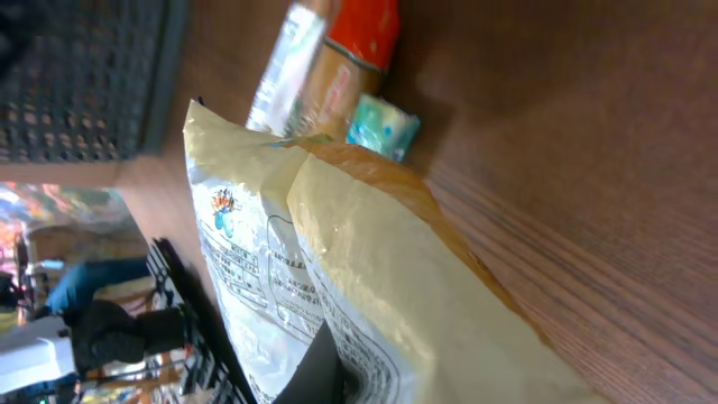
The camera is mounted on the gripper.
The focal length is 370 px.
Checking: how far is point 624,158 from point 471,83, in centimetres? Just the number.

11.4

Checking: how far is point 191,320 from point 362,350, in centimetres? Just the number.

53.0

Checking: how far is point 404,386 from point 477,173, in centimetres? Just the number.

23.0

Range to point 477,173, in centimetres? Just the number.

26.9

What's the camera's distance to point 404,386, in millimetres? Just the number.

60

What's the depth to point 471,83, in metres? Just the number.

0.274

